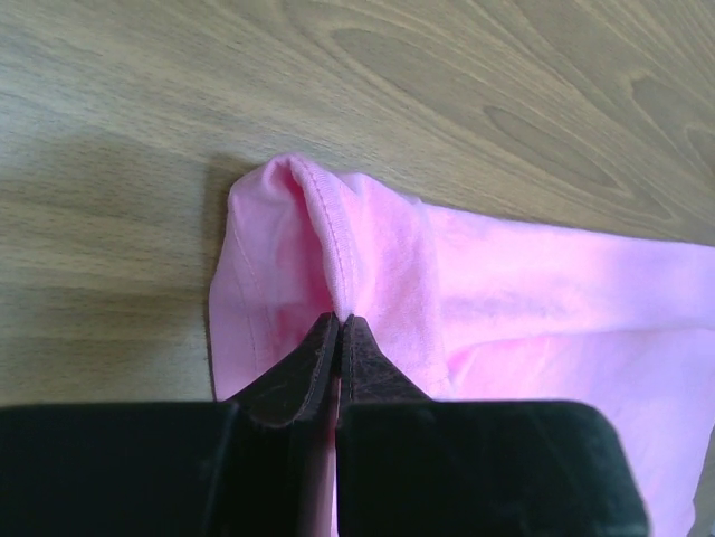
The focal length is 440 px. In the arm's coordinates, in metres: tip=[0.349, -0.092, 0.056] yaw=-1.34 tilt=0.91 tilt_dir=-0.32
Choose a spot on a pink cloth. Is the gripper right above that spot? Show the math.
Pink cloth: at (503, 302)
Spot straight below the gripper: (289, 300)
Gap right in the picture: about 0.123 m
Gap up in the picture: about -0.015 m
Picture right, in the arm's axes = (cos(yaw), sin(yaw)) = (cos(-1.34), sin(-1.34)) = (0.229, -0.973)
Picture up, in the arm's axes = (-sin(yaw), cos(yaw)) = (0.973, 0.229)
Move = gap right * picture right + gap up * picture up = 0.123 * (0.229, -0.973) + (-0.015) * (0.973, 0.229) = (0.014, -0.123) m
Target = tip + move = (0.349, -0.092) + (0.014, -0.123) = (0.363, -0.215) m
Distance to move = sqrt(0.014^2 + (-0.123)^2) = 0.124 m
Lined up (within 0.02 m)? 0.124 >= 0.02, so no
